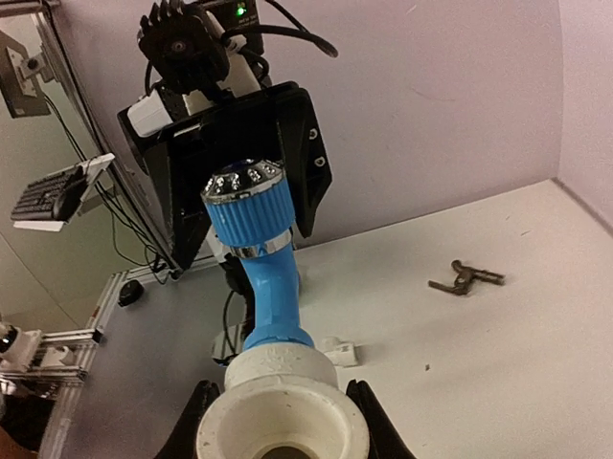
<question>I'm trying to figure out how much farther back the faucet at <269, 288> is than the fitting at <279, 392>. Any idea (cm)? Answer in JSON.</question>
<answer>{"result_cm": 7.0}</answer>
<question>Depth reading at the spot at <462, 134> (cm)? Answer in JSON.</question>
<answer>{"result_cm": 64.3}</answer>
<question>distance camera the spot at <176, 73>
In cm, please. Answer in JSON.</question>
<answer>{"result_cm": 15.3}</answer>
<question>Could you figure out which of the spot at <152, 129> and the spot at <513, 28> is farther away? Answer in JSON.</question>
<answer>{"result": "spot at <513, 28>"}</answer>
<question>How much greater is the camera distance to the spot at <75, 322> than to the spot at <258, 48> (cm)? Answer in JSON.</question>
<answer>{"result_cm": 129.3}</answer>
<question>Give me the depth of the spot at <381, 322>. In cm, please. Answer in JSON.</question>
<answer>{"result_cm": 54.7}</answer>
